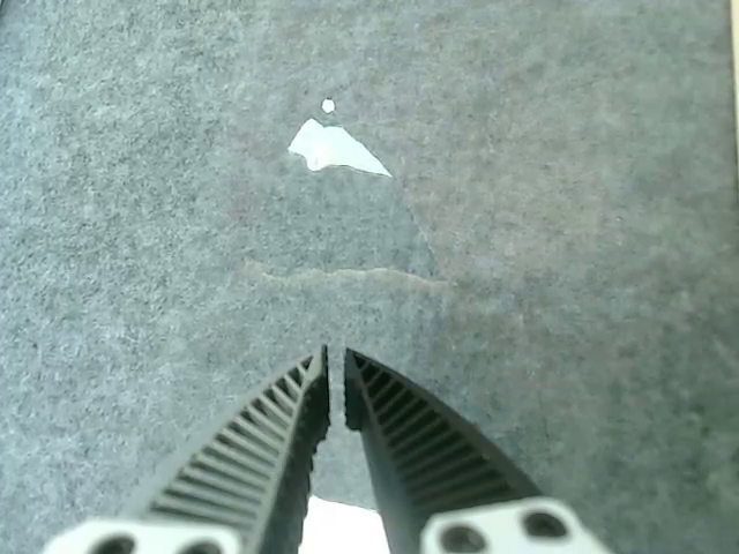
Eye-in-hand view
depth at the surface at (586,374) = 15cm
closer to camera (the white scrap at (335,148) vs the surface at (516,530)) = The surface at (516,530)
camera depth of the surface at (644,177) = 16cm
